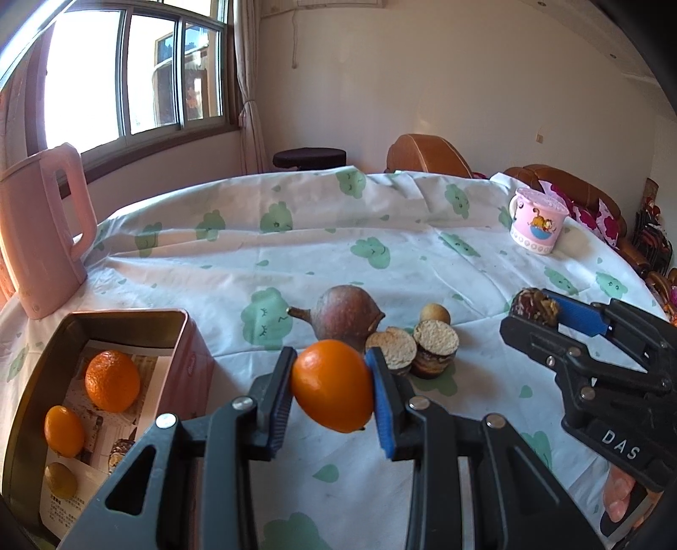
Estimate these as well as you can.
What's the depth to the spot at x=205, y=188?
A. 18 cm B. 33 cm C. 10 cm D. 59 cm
B
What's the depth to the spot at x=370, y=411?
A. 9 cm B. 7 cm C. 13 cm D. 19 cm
A
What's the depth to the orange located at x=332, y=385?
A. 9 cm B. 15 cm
A
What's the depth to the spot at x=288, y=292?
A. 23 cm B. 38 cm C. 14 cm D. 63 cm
A
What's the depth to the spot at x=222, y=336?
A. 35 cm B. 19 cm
B
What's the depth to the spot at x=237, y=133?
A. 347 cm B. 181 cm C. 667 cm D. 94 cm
B
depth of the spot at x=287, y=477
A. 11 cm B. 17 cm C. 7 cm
A
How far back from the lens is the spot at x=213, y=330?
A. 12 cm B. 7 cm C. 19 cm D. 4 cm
C
